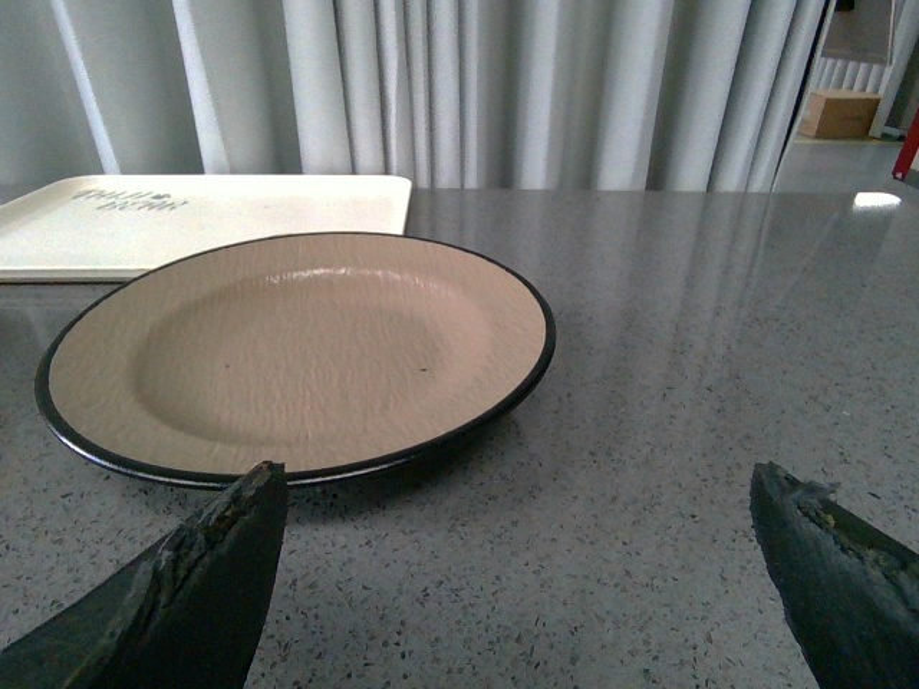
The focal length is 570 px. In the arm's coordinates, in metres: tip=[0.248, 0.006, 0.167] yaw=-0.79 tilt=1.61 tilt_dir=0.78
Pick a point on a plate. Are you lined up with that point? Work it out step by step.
Plate: pixel (289, 346)
Spot straight below the gripper: below the image
Gap right in the image ≈ -0.098 m
Gap up in the image ≈ 0.185 m
Image right, in the arm's axes = (cos(yaw), sin(yaw)) = (cos(-0.79), sin(-0.79)) = (0.704, -0.710)
Image up, in the arm's axes = (-sin(yaw), cos(yaw)) = (0.710, 0.704)
Move = gap right · image right + gap up · image up = -0.098 · (0.704, -0.710) + 0.185 · (0.710, 0.704) = (0.062, 0.200) m
New position = tip + move = (0.248, 0.006) + (0.062, 0.200) = (0.310, 0.206) m
Distance to move = √(0.062² + 0.200²) = 0.209 m
Lined up (within 0.02 m)? 0.209 ≥ 0.02, so no
